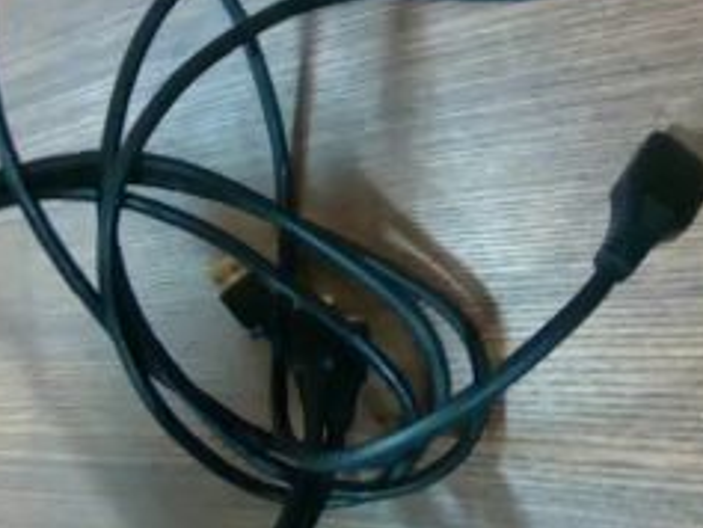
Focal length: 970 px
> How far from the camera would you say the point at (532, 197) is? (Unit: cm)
Roughly 28.3 cm.
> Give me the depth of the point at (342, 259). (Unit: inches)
Roughly 11.9 in.
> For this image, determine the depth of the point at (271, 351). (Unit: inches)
Roughly 13.1 in.
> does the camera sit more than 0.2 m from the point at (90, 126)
Yes.
